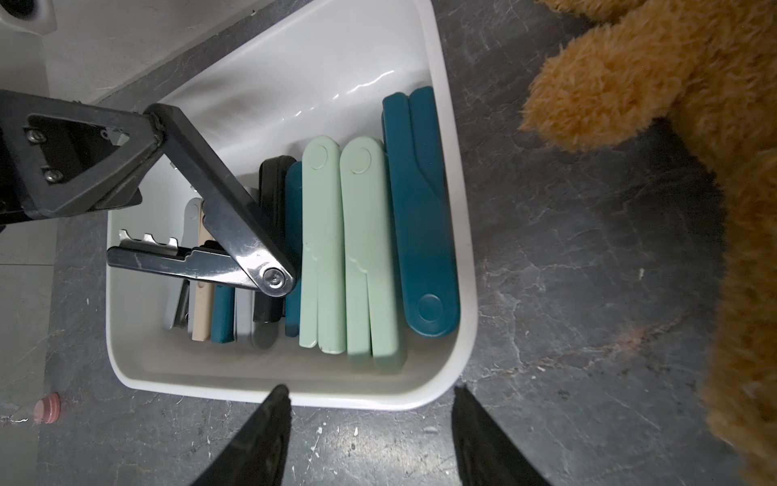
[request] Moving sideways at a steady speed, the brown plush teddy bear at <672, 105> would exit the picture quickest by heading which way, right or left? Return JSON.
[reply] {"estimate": "right"}
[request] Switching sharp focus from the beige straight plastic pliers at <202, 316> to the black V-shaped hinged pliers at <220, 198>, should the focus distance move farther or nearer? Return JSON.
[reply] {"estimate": "nearer"}
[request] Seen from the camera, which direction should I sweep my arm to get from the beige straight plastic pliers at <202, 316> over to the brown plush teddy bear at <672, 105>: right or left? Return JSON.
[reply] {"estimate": "right"}
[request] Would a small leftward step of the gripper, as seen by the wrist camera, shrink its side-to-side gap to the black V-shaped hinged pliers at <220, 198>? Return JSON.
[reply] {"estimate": "yes"}
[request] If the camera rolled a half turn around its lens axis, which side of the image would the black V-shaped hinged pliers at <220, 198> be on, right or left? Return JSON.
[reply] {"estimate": "right"}
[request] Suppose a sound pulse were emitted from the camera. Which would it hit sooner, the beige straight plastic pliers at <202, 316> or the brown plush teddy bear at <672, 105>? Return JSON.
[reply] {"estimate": "the brown plush teddy bear"}
